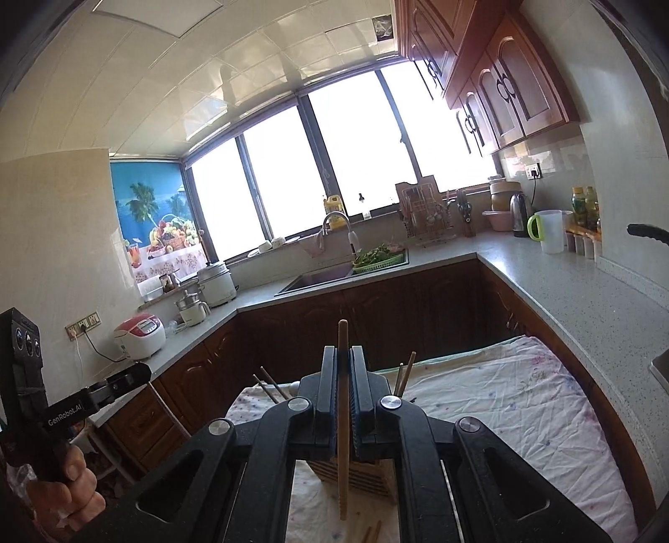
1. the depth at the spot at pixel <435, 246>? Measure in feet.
The distance from the camera to the spot at pixel <435, 246> is 5 feet.
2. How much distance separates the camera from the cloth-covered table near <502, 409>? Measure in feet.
The depth of the cloth-covered table near <502, 409> is 1 foot.
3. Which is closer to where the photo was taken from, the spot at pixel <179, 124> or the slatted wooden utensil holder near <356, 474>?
Between the spot at pixel <179, 124> and the slatted wooden utensil holder near <356, 474>, the lens is nearest to the slatted wooden utensil holder near <356, 474>.
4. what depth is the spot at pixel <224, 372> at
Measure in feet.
The distance between the camera and the spot at pixel <224, 372> comes out to 4 feet.
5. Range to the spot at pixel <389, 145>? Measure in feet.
The estimated depth of the spot at pixel <389, 145> from the camera is 6 feet.
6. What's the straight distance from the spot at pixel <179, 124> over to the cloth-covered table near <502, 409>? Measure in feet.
Straight-line distance, the spot at pixel <179, 124> to the cloth-covered table near <502, 409>: 8 feet.
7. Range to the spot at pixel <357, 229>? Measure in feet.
The camera is separated from the spot at pixel <357, 229> by 6 feet.
